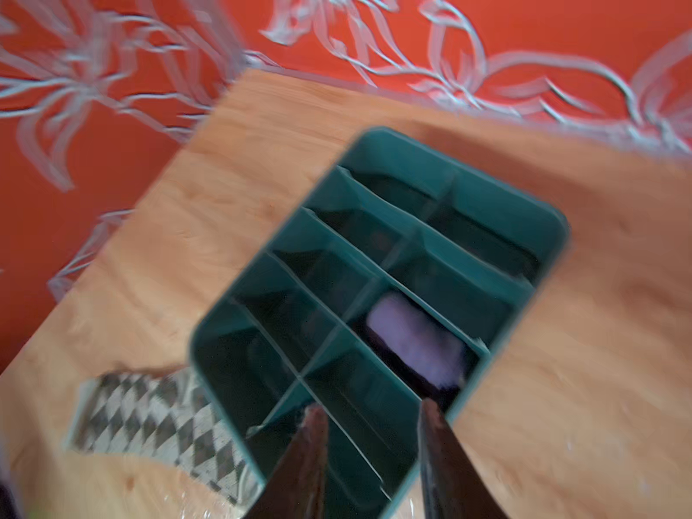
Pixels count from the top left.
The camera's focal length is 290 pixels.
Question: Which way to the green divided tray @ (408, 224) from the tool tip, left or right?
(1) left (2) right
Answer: (2) right

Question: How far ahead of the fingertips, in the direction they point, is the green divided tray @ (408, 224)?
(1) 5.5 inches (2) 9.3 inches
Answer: (2) 9.3 inches

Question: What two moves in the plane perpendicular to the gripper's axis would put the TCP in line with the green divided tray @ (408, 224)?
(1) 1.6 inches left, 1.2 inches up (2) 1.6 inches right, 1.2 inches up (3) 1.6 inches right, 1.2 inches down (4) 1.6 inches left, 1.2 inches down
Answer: (3) 1.6 inches right, 1.2 inches down

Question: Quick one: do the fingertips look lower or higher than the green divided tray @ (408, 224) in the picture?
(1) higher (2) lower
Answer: (2) lower

